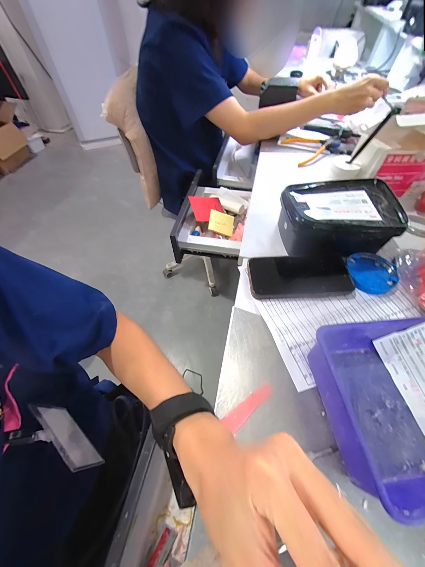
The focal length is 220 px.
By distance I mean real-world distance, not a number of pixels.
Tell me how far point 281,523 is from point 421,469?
0.730ft

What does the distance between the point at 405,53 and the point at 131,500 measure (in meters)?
1.467

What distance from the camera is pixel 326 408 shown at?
0.844 feet

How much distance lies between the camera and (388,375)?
0.928 feet

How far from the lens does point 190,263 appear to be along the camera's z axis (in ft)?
4.920

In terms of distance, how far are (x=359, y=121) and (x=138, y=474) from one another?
950mm

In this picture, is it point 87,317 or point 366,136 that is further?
point 366,136

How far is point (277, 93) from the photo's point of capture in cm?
70.5

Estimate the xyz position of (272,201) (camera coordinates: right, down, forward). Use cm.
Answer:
(14.3, -19.5, 53.0)

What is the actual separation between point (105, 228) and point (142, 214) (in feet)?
1.061

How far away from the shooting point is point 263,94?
2.340 feet

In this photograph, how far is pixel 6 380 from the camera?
23.5 cm

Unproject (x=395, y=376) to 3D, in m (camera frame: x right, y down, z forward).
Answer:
(0.231, 0.117, 0.280)

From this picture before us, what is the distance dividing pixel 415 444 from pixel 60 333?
0.400 m

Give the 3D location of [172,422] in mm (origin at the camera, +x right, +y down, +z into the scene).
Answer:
(-36, 124, 199)

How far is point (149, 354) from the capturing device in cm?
28.1

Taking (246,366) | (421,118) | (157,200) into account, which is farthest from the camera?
(157,200)

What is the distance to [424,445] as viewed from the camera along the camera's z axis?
0.239m

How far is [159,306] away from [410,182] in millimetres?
1159

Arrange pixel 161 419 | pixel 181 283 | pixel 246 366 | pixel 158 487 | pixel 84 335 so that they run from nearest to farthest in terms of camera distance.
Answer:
pixel 161 419 → pixel 84 335 → pixel 246 366 → pixel 158 487 → pixel 181 283

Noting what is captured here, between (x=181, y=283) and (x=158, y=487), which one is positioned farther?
(x=181, y=283)

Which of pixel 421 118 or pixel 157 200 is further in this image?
pixel 157 200

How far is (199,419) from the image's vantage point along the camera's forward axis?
20.8 centimetres
